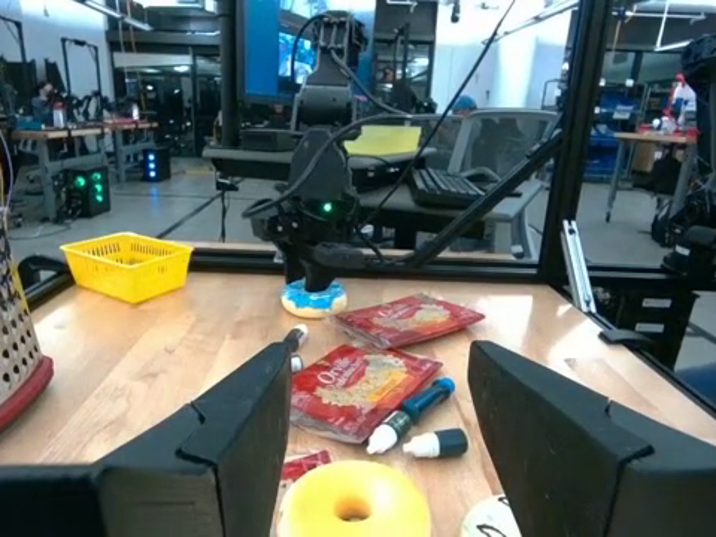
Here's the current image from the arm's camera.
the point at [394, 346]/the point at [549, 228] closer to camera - the point at [394, 346]
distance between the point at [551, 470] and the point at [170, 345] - 493 mm
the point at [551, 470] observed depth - 75 mm
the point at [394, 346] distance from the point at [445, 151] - 1349 mm
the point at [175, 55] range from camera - 4769 mm
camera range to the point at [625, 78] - 4826 mm
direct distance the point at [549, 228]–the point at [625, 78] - 5011 mm
